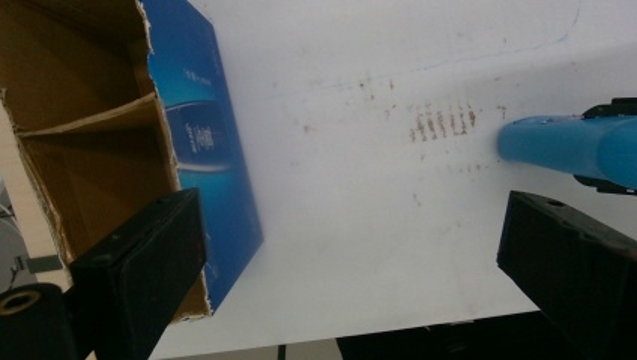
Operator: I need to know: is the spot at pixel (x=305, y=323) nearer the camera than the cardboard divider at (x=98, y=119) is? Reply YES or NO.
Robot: NO
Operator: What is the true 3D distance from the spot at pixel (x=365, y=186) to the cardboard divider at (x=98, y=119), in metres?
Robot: 0.259 m
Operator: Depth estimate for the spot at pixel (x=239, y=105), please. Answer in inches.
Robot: 14.2 in
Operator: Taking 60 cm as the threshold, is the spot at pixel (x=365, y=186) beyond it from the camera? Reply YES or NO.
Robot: NO
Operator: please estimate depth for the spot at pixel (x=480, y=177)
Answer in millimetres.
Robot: 364 mm
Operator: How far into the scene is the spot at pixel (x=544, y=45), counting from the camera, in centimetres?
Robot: 33.9 cm
